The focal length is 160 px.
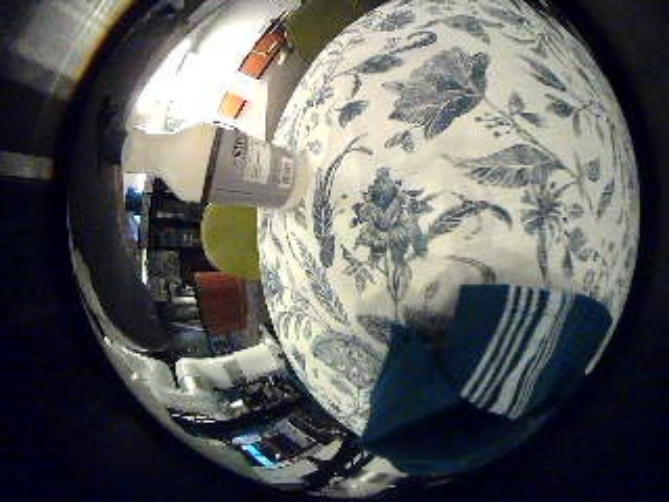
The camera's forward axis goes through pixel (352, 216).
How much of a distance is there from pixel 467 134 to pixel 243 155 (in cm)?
19.2

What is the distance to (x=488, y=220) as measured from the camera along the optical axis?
3.41 inches

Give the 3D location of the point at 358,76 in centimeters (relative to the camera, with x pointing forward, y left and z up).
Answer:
(16.0, -0.4, 17.1)

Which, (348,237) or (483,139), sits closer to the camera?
(483,139)

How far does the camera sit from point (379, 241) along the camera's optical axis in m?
0.130

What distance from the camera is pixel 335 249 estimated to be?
0.155 m

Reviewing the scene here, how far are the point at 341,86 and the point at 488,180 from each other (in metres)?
0.200

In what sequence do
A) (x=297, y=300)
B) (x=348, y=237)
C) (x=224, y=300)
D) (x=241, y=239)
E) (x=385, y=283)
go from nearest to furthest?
(x=385, y=283) < (x=348, y=237) < (x=297, y=300) < (x=241, y=239) < (x=224, y=300)

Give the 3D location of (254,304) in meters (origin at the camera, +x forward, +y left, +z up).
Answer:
(1.979, 1.596, -1.465)

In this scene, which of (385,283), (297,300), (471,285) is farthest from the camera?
(297,300)

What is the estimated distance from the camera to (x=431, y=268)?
0.104 metres

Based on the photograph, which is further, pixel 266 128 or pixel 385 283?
pixel 266 128

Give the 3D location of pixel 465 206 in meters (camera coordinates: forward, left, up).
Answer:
(0.096, -0.077, 0.004)

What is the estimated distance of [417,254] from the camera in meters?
0.111

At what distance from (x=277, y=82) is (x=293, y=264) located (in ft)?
12.002

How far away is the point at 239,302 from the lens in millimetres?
2100

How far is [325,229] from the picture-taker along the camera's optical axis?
16.6cm

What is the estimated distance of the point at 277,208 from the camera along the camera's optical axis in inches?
7.22

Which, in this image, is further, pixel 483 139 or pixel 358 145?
pixel 358 145

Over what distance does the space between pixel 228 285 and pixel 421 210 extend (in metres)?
3.159

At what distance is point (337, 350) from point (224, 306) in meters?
3.114

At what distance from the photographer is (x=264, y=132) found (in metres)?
2.149

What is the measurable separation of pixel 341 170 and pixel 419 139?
8.0 cm
